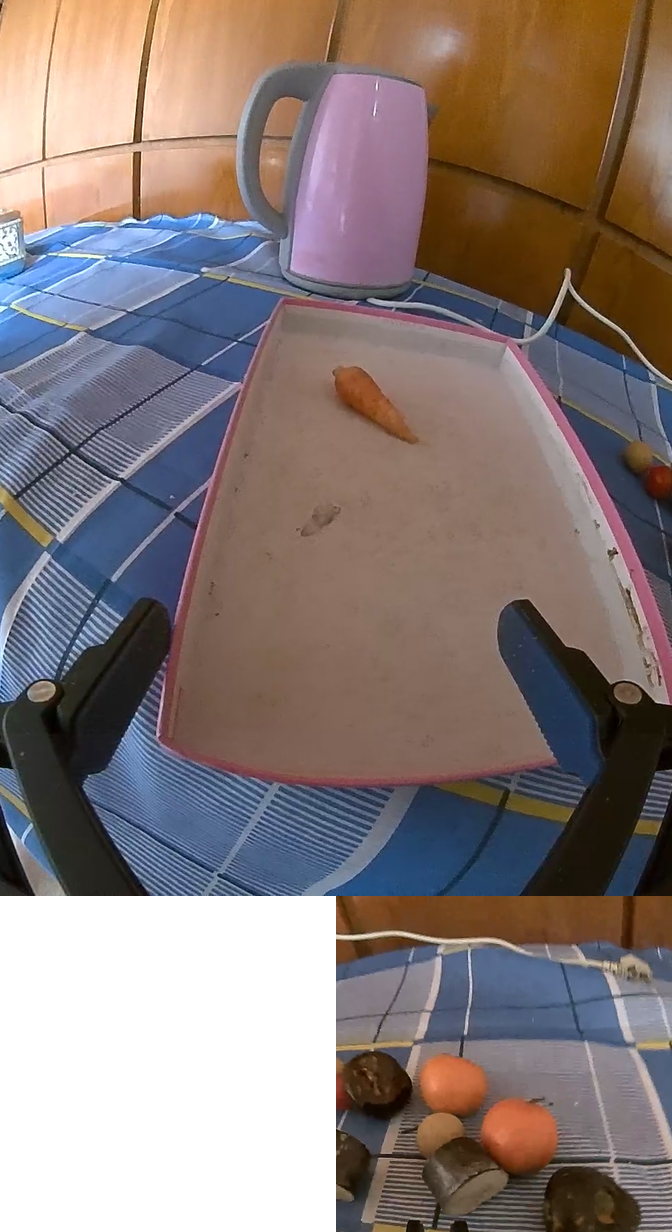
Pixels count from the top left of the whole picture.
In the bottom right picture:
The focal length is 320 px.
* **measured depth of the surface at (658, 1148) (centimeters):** 17.2
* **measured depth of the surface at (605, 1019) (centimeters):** 26.3
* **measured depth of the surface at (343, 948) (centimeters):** 41.9
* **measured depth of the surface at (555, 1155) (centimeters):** 17.0
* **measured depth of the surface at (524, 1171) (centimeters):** 14.6
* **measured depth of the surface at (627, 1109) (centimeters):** 19.5
